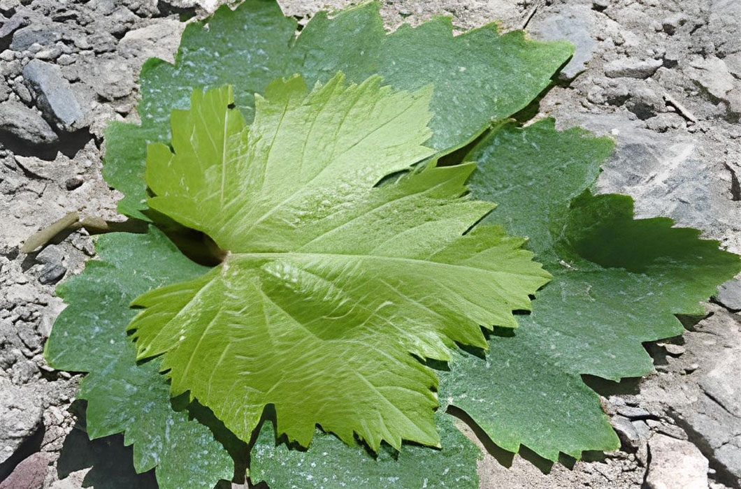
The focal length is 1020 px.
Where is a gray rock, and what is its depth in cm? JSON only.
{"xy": [570, 32], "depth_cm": 31.0}
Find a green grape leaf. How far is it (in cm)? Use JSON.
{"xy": [324, 260], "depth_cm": 27.7}
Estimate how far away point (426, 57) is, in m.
0.30
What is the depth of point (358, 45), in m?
0.30
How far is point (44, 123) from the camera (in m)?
0.31
